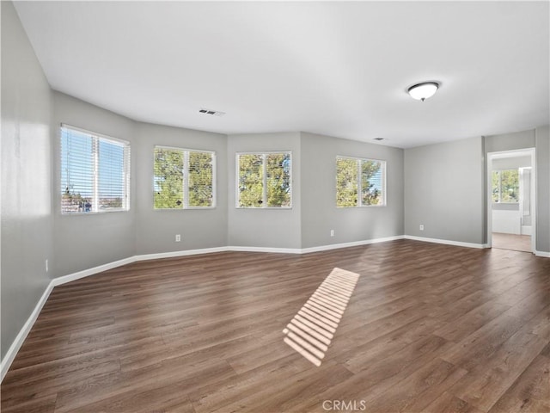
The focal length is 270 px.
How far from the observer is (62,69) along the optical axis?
3.07 metres

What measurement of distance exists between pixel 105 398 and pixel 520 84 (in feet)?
16.9

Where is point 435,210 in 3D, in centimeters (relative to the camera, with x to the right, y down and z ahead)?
(415, 10, 704)

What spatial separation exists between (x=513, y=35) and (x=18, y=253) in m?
4.55

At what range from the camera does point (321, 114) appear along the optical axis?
4.64 meters

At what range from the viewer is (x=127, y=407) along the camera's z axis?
4.91 feet

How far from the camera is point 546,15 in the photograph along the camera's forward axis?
2.16 m

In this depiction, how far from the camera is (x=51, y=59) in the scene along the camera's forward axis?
9.40 feet

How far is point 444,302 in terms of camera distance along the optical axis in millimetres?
2984

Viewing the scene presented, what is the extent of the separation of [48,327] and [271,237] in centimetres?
401

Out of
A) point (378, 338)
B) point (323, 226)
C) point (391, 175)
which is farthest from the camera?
point (391, 175)

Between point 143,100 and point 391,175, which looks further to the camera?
point 391,175

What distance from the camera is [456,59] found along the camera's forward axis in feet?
9.20

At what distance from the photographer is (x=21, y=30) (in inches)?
89.6

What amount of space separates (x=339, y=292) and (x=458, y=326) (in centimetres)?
124

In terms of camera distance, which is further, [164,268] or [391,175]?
[391,175]

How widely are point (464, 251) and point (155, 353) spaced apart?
6.25 m

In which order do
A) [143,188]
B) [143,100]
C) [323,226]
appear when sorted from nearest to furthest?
[143,100]
[143,188]
[323,226]

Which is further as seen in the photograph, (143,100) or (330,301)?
(143,100)

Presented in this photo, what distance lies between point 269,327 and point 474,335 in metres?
1.72

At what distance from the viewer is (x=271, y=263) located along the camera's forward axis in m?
4.85

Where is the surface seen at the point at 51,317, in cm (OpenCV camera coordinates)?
(-219, 108, 266)

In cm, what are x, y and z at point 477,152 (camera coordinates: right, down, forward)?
(464, -123, 623)
